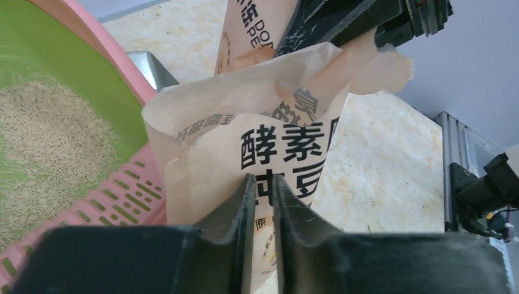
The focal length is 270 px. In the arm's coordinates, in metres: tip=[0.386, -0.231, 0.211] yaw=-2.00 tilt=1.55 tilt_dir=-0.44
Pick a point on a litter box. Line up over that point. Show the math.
Litter box: at (58, 45)
Where the gripper would land: (263, 181)
Gap right in the image ~ -0.232 m
Gap up in the image ~ 0.225 m
Image right, in the arm's axes = (cos(yaw), sin(yaw)) = (cos(-2.00), sin(-2.00)) = (-0.416, -0.909)
Image up, in the arm's axes = (-sin(yaw), cos(yaw)) = (0.909, -0.416)
Move = gap right * image right + gap up * image up = -0.232 * (-0.416, -0.909) + 0.225 * (0.909, -0.416) = (0.301, 0.117) m
Goal = tip + move = (0.386, -0.231) + (0.301, 0.117) = (0.687, -0.114) m
Distance to move = sqrt(0.301**2 + 0.117**2) = 0.323 m
Lined up already (within 0.02 m)? 0.323 >= 0.02, so no
